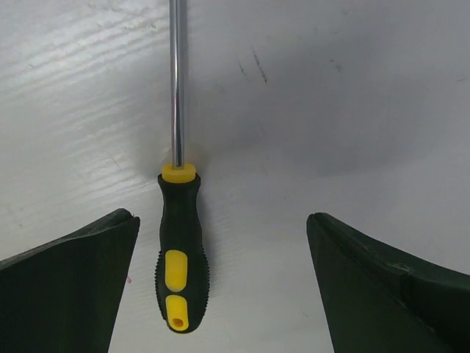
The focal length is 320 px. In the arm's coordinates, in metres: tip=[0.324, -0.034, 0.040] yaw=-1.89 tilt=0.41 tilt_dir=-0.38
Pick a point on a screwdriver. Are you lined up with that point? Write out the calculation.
Screwdriver: at (182, 270)
Spot straight below the gripper: (220, 183)
Gap right in the image: about -0.020 m
Gap up in the image: about -0.037 m
Image right, in the arm's axes = (cos(yaw), sin(yaw)) = (cos(-1.89), sin(-1.89)) = (-0.314, -0.949)
Image up, in the arm's axes = (-sin(yaw), cos(yaw)) = (0.949, -0.314)
Move = gap right * image right + gap up * image up = -0.020 * (-0.314, -0.949) + (-0.037) * (0.949, -0.314) = (-0.029, 0.031) m
New position = tip + move = (0.324, -0.034) + (-0.029, 0.031) = (0.295, -0.003) m
Distance to move = sqrt((-0.029)^2 + 0.031^2) = 0.042 m
Lined up (within 0.02 m)? 0.042 >= 0.02, so no
